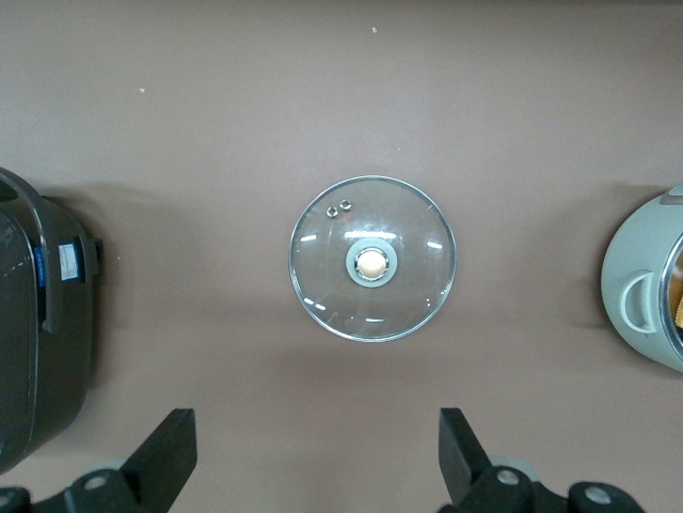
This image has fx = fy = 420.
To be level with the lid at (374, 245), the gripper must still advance 0.427 m.
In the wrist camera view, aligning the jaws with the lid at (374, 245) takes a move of 0.051 m to the right and 0.047 m up.
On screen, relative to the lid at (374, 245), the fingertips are lower.
